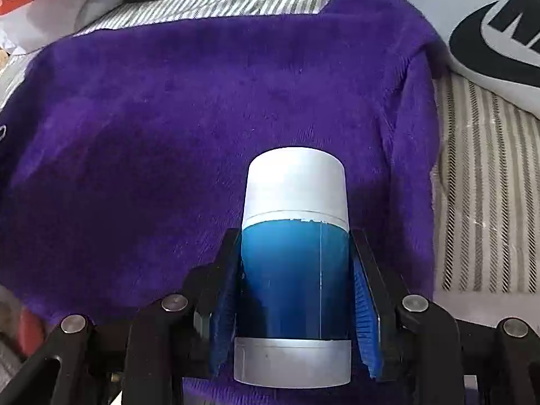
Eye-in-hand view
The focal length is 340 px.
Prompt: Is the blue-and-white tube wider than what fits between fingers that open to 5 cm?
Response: No.

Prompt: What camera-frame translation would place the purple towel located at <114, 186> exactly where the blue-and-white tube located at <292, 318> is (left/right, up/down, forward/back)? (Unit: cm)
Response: 11.3 cm right, 2.2 cm down, 11.1 cm back.

